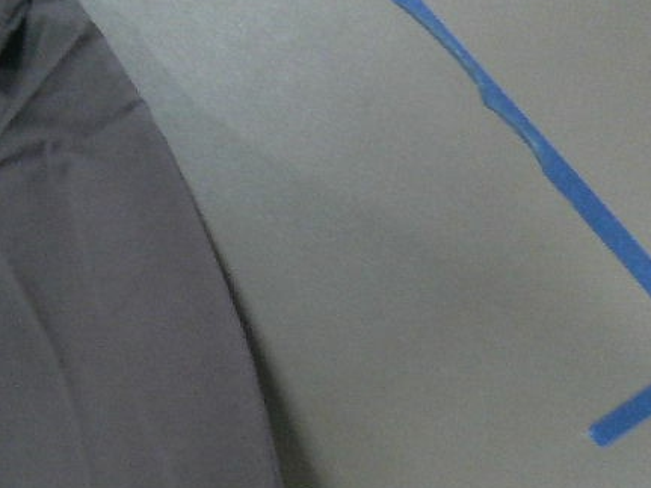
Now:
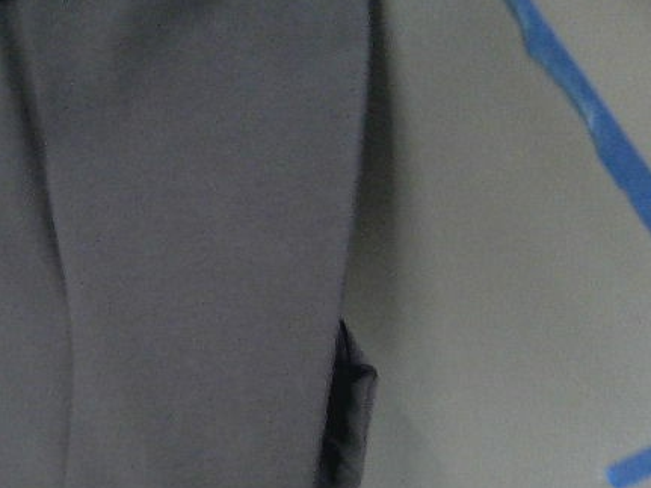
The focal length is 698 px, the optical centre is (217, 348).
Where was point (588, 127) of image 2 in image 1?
[535, 154]
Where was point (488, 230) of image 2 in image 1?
[467, 230]
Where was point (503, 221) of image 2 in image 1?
[478, 223]
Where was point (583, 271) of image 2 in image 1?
[544, 258]
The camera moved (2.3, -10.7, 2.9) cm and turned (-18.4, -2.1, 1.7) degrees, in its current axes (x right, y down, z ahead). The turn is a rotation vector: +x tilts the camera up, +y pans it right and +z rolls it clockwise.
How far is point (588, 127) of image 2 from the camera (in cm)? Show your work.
In image 1: (535, 154)
Lens distortion: small
Without the rotation = (535, 154) rotated by (18.4, 2.1, -1.7) degrees = (612, -141)
Parallax in y = -141 - 127 = -268 px
Pixels from centre = -141 - 348 = -489 px
Depth = (focal length · move down - pixels from centre · move ahead) / parallax = (698 · (-10.7) - (-489) · 2.9) / (-268) = (-7468.6 - (-1418.1)) / (-268) = -6050.5 / (-268) = 22.6 cm
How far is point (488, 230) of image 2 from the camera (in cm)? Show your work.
In image 1: (467, 230)
Lens distortion: small
Without the rotation = (467, 230) rotated by (18.4, 2.1, -1.7) degrees = (521, -36)
Parallax in y = -36 - 230 = -266 px
Pixels from centre = -36 - 348 = -384 px
Depth = (focal length · move down - pixels from centre · move ahead) / parallax = (698 · (-10.7) - (-384) · 2.9) / (-266) = (-7468.6 - (-1113.6)) / (-266) = -6355 / (-266) = 23.9 cm
